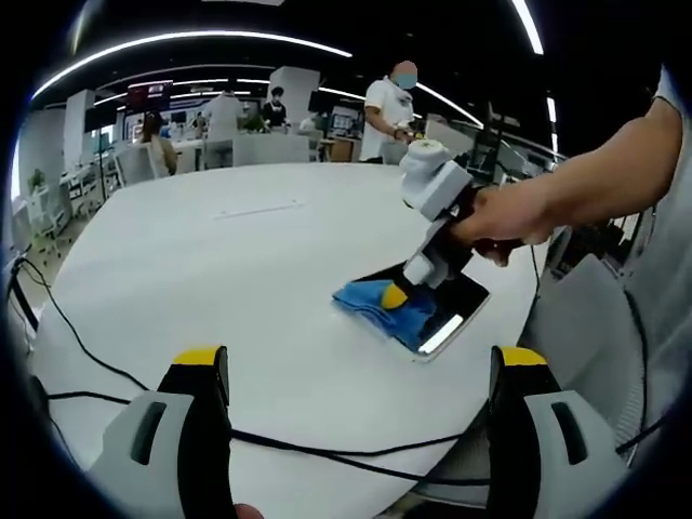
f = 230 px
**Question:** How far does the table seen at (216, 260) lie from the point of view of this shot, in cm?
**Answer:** 35.0 centimetres

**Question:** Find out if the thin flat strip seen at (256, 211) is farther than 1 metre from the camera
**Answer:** No

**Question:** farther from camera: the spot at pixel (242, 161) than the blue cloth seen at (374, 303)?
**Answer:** Yes

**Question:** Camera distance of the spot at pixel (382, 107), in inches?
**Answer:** 57.2 inches

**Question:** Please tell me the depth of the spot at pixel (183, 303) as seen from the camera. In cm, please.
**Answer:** 25.1 centimetres

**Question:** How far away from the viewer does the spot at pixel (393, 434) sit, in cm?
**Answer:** 16.4 centimetres

